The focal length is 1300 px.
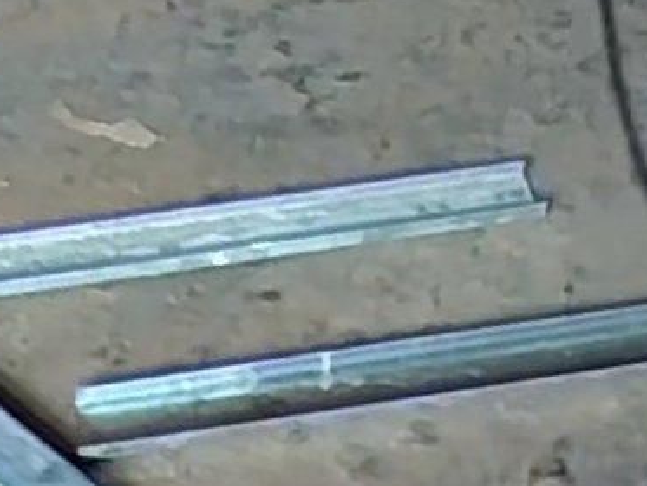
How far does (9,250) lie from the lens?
718mm

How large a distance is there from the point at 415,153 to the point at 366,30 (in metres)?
0.121

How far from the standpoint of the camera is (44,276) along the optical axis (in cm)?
70.7

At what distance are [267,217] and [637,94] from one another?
24.6cm

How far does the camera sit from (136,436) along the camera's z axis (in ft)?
2.114

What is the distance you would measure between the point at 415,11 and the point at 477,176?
0.159m

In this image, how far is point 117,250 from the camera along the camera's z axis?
2.361 feet

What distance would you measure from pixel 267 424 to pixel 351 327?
0.272 feet

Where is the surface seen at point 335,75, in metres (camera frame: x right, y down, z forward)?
(0.007, -0.106, 0.834)

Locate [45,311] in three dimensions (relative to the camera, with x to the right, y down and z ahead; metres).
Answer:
(-0.151, 0.037, 0.697)

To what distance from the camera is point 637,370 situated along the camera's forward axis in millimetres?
662

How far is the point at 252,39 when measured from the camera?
0.855 meters

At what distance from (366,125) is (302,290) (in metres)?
0.137

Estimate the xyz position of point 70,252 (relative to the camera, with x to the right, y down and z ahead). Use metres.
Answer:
(-0.142, 0.005, 0.719)

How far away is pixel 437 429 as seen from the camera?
25.51 inches

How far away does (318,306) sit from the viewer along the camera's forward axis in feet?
2.308

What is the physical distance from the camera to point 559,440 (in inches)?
25.49
